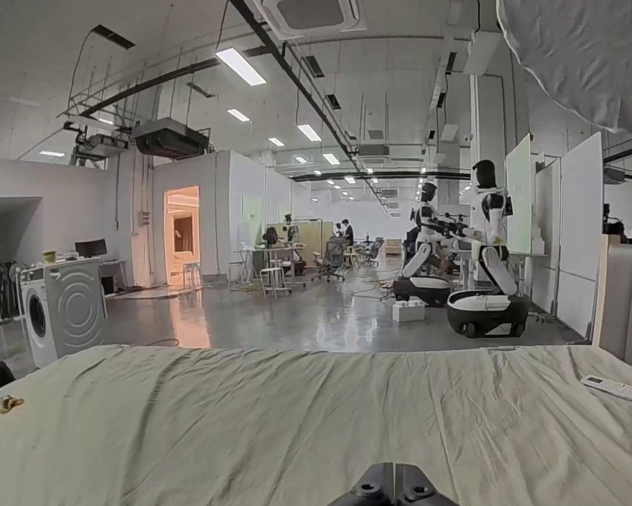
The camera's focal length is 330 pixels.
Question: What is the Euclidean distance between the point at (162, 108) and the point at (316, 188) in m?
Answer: 4.23 meters

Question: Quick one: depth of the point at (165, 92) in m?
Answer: 6.90 meters

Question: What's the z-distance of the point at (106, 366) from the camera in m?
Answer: 0.95 meters

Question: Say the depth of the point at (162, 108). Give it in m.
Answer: 7.04 meters

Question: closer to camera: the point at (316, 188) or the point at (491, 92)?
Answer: The point at (491, 92)

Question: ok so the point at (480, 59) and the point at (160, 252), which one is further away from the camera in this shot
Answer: The point at (160, 252)

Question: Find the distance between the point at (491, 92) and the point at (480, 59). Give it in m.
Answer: 1.79 meters

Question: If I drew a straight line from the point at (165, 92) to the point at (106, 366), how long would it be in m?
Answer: 7.78 meters

